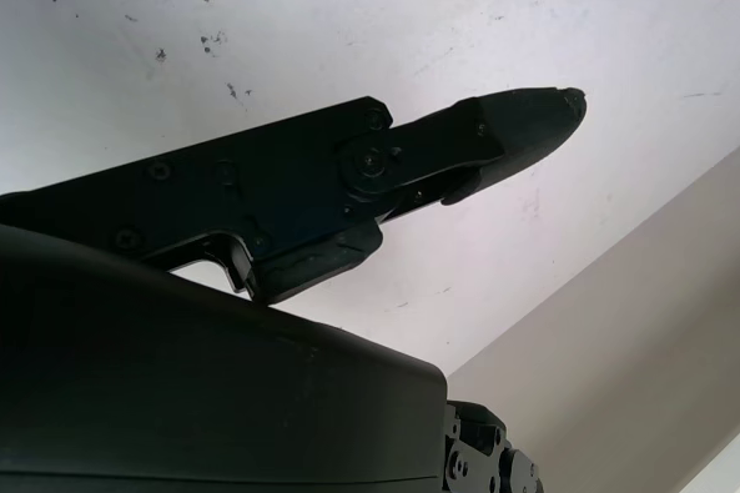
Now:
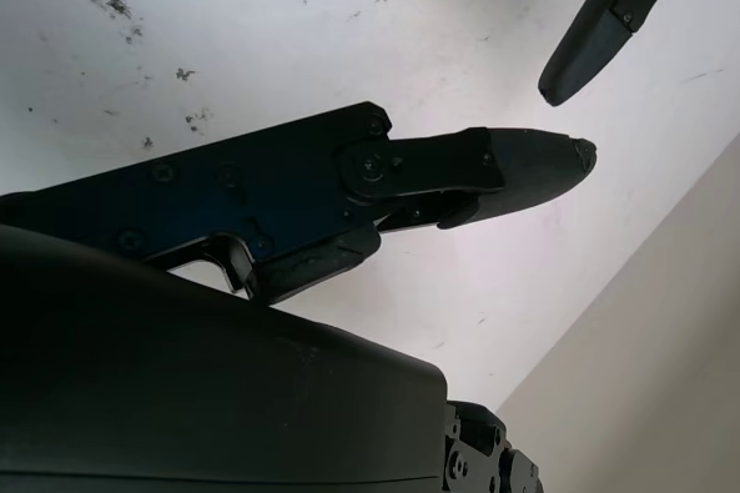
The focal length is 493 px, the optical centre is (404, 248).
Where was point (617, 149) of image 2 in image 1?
[606, 150]
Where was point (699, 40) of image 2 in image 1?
[704, 60]
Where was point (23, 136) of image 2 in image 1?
[43, 25]
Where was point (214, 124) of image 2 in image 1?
[227, 49]
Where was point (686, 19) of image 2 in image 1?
[695, 36]
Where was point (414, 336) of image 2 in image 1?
[383, 292]
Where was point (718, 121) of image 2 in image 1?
[707, 143]
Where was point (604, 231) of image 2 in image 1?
[580, 228]
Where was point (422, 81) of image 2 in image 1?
[431, 47]
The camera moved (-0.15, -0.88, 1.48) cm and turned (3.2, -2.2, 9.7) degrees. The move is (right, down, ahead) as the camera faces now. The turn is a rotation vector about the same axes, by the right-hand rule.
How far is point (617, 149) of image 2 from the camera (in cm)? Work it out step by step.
In image 1: (606, 150)
Lens distortion: small
Corrected for the turn = (606, 150) rotated by (-3.2, 2.2, -9.7) degrees = (609, 143)
Disparity in x = 609 - 617 = -8 px, too small to triangulate
Depth by eye ≈ 46.7 cm
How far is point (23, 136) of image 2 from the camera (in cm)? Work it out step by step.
In image 1: (43, 25)
Lens distortion: small
Corrected for the turn = (43, 25) rotated by (-3.2, 2.2, -9.7) degrees = (50, 122)
Disparity in x = 50 - 23 = 27 px
Pixels from centre = 50 - 404 = -354 px
Depth = (focal length · move right - pixels from centre · move ahead) / disparity = (493 · (-0.15) - (-354) · 1.48) / 27 = (-73.95 - (-523.92)) / 27 = 449.97 / 27 = 16.7 cm
